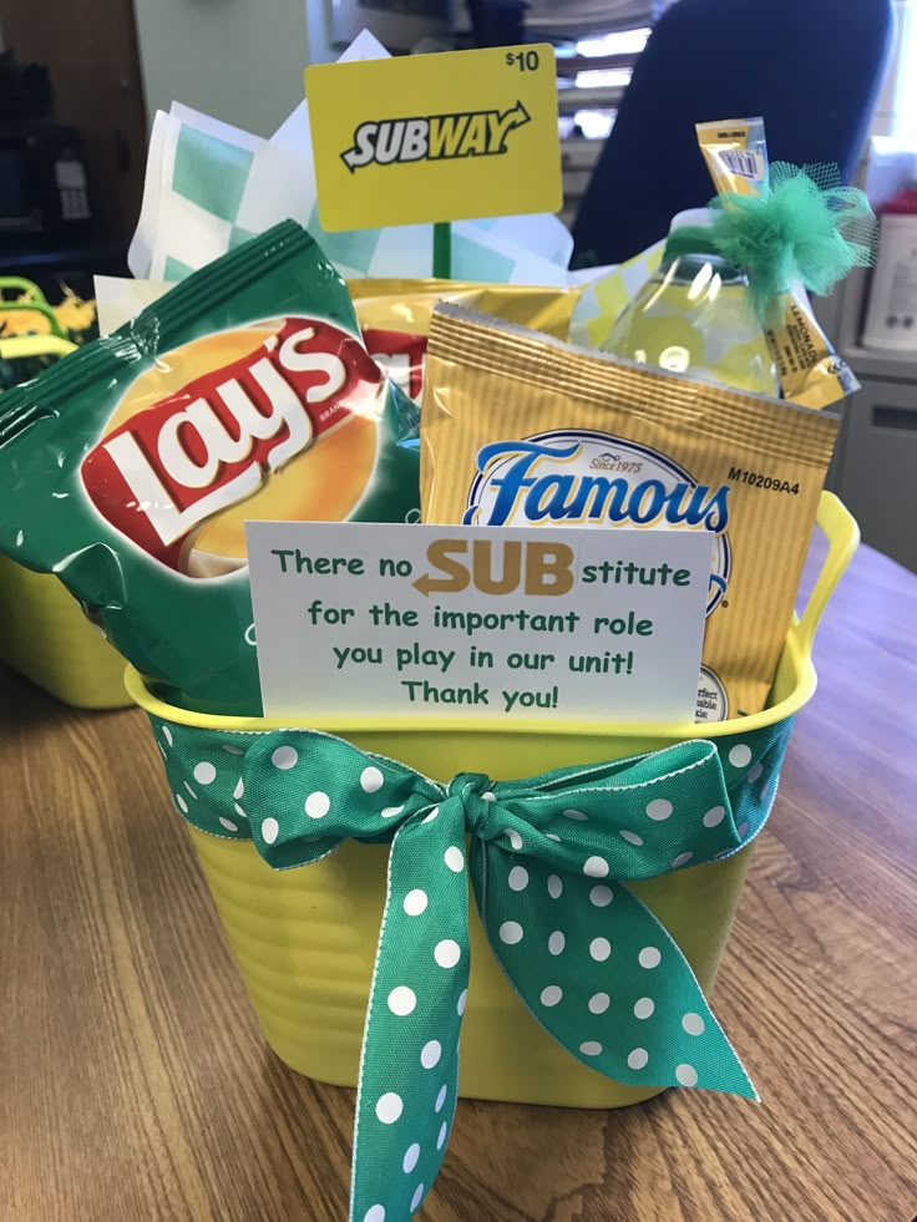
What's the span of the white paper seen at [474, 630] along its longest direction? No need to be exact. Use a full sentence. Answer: The actual length of the white paper seen at [474, 630] is close to 5 inches.
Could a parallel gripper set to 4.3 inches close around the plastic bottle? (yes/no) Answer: yes
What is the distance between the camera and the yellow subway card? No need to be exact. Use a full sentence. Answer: The yellow subway card has a depth from the camera of 20 inches.
